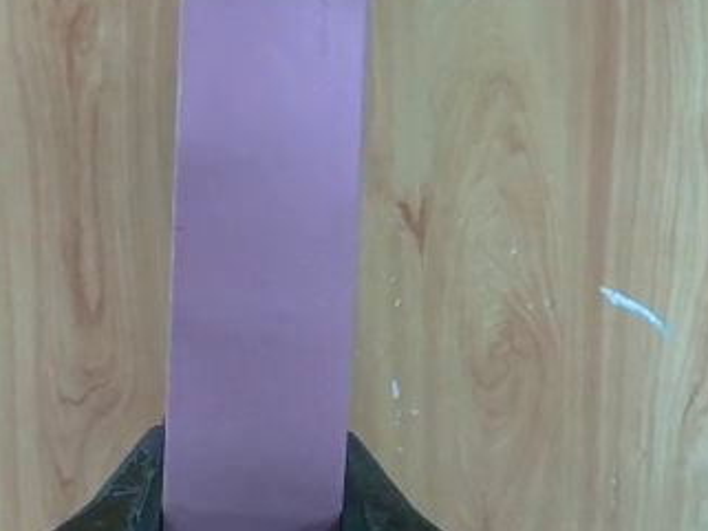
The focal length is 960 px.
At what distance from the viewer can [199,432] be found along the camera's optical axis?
0.110 m

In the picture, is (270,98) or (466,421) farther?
(466,421)

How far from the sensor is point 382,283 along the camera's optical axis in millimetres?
429

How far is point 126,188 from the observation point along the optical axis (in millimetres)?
448

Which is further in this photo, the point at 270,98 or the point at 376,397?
the point at 376,397

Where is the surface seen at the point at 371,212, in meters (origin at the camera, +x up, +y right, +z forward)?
(0.023, 0.007, 0.429)

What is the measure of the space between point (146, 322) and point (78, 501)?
0.318 feet

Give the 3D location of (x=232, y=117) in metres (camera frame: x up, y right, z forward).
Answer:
(0.017, -0.014, 0.109)

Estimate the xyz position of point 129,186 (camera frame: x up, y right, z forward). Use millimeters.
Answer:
(37, -107, 448)

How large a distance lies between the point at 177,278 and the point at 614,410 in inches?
13.22

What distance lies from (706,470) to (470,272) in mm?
128

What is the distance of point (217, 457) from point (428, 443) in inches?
12.78

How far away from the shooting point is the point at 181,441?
0.359 feet

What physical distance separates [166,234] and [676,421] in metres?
0.239

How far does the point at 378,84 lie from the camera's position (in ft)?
1.404

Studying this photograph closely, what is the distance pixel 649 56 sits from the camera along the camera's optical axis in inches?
16.12

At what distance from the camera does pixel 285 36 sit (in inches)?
4.31

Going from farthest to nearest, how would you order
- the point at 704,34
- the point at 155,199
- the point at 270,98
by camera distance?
1. the point at 155,199
2. the point at 704,34
3. the point at 270,98

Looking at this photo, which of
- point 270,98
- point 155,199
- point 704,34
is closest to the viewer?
point 270,98

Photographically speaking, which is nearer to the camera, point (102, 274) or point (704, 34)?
point (704, 34)

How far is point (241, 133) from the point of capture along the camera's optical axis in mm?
109

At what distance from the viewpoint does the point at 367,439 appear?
43.0cm
